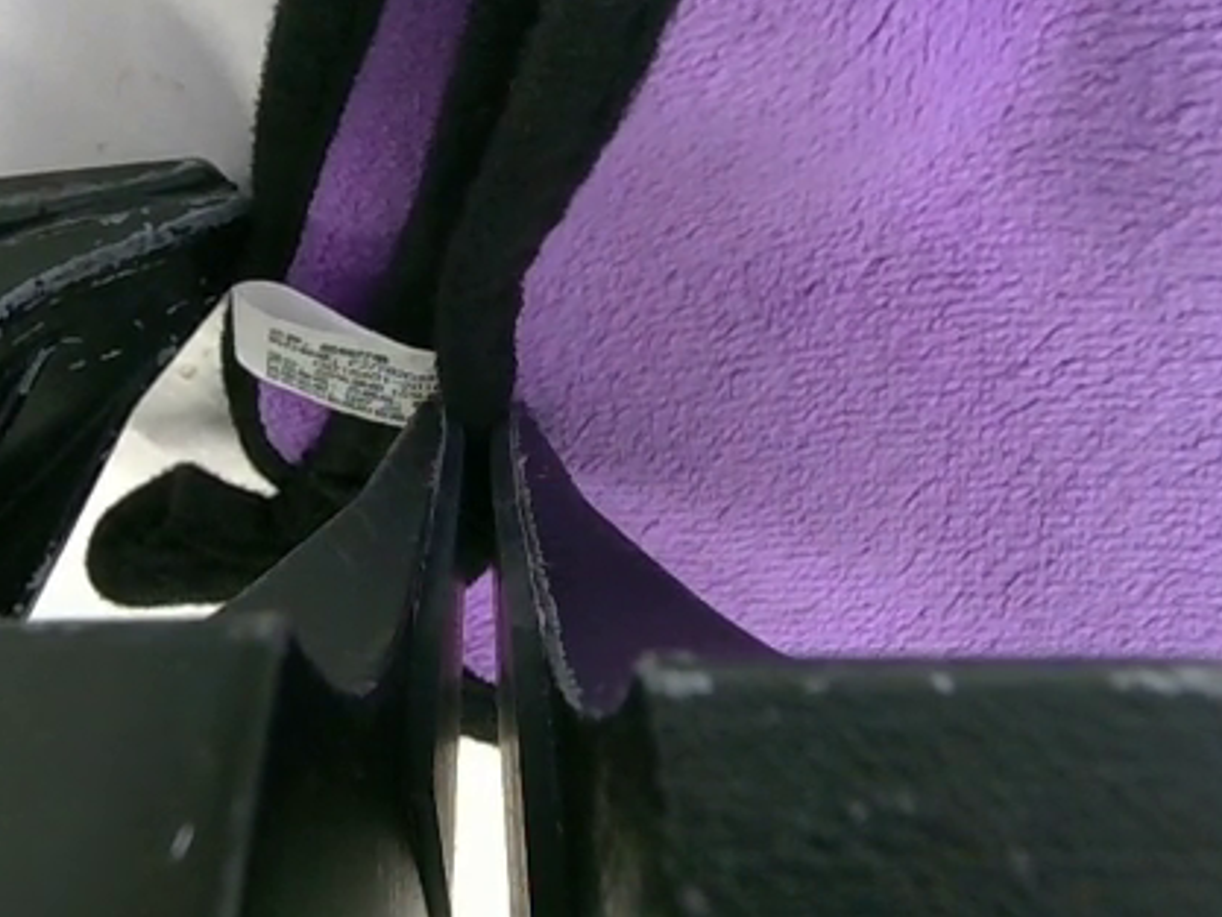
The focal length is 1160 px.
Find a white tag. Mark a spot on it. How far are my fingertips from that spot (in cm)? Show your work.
Where the fingertips would meet: pixel (478, 429), depth ≈ 14.9 cm
White tag: pixel (294, 344), depth ≈ 14.4 cm
Ahead = object depth - fingertip depth = 14.4 - 14.9 = -0.5 cm
Right of the fingertips ≈ -2.3 cm
Down from the fingertips ≈ -1.1 cm
Total distance = √(ahead² + right² + down²) = √((-0.5)² + (-2.3)² + (-1.1)²) = 2.6 cm
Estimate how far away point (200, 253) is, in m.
0.142
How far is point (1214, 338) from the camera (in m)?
0.114
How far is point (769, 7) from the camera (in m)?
0.101
